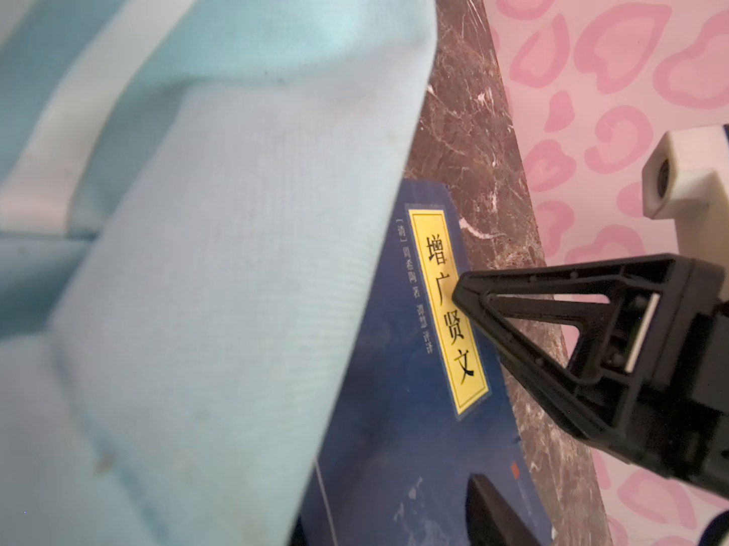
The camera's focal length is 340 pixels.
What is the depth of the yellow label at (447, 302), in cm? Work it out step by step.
True size ≈ 10.1 cm
Edges: (423, 209), (473, 403)
Apparent size = √((473 − 423)² + (403 − 209)²) = 200 px
Depth = focal length × true size / apparent size = 340 × 10.1 / 200 = 17.2 cm
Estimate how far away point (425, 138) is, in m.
0.205
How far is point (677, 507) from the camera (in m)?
0.362
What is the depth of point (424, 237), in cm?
17.5
